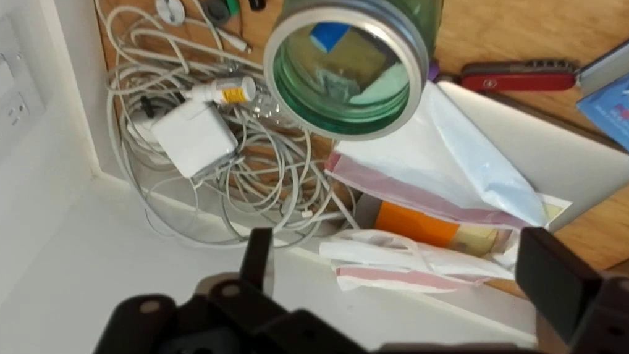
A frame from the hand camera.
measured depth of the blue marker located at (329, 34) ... 255 mm
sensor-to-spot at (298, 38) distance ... 252 mm
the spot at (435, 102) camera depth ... 419 mm
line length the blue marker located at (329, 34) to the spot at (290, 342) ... 201 mm
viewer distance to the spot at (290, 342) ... 87 mm
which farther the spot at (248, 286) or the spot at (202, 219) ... the spot at (202, 219)
